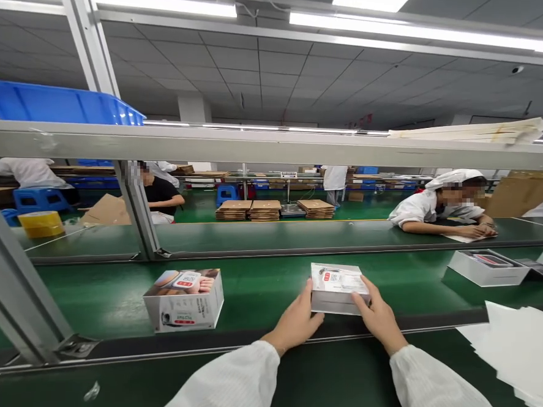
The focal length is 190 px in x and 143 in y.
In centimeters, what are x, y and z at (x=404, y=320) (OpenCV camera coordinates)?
(39.2, 45.9, 53.0)

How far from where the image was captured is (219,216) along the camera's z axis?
3181mm

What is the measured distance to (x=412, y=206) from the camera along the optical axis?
1.02 meters

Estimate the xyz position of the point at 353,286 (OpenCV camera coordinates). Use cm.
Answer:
(19.1, 25.8, 43.2)

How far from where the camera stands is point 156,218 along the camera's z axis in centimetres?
205.0

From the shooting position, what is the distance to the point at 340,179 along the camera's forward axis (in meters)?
3.24

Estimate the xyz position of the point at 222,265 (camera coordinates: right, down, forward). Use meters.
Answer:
(-0.167, 0.285, 0.697)

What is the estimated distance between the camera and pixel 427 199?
3.403 ft

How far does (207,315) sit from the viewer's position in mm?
418

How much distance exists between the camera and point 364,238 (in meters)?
1.20

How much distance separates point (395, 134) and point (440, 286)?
724 millimetres

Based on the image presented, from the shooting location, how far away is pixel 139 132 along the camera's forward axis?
0.954 feet

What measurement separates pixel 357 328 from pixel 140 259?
0.73 metres

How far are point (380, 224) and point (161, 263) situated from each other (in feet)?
3.69

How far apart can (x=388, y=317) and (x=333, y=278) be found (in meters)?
0.14

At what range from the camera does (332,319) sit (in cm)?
43.3
